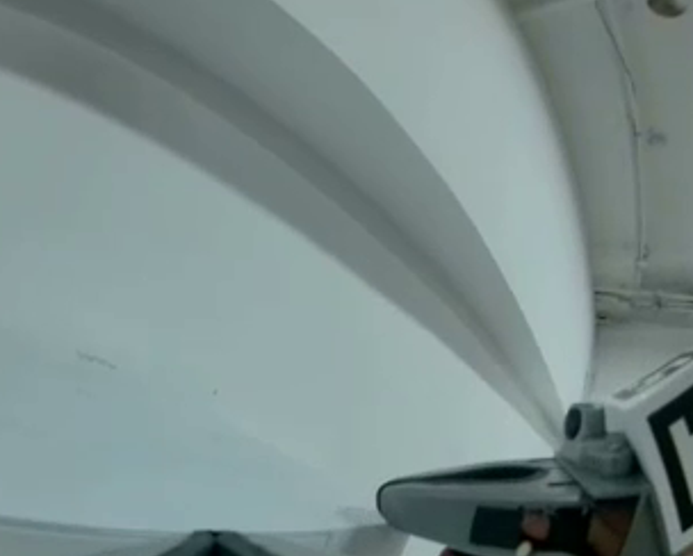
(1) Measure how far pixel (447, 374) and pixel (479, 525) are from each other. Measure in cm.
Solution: 92 cm
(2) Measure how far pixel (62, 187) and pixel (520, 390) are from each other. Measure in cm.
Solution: 201 cm
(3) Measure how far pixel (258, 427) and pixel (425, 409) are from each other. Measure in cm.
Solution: 56 cm
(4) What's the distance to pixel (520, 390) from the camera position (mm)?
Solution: 1757 mm
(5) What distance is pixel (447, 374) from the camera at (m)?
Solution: 1.01 m
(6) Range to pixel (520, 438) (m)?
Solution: 1.90 m
